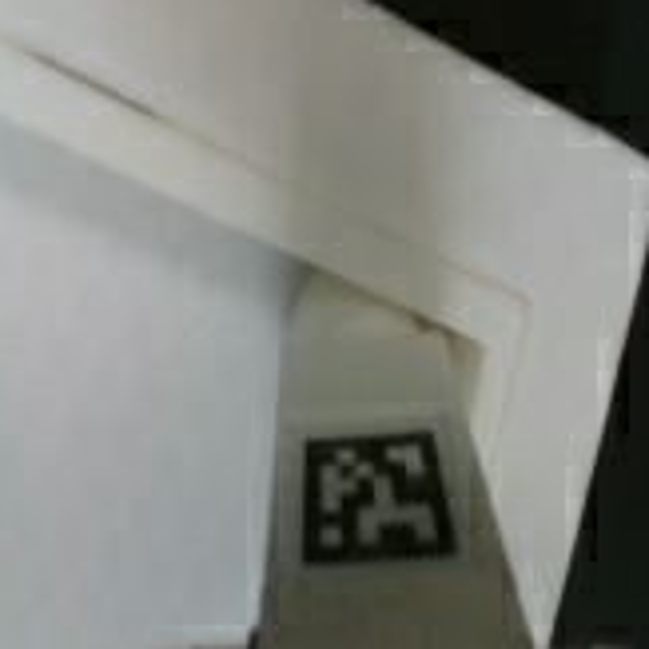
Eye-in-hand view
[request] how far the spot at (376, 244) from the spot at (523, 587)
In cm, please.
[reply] 5.4 centimeters
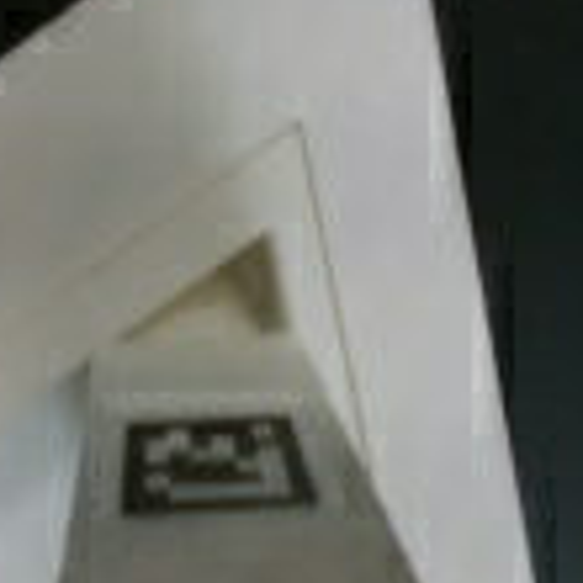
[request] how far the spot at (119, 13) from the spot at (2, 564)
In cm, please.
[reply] 6.7 centimeters
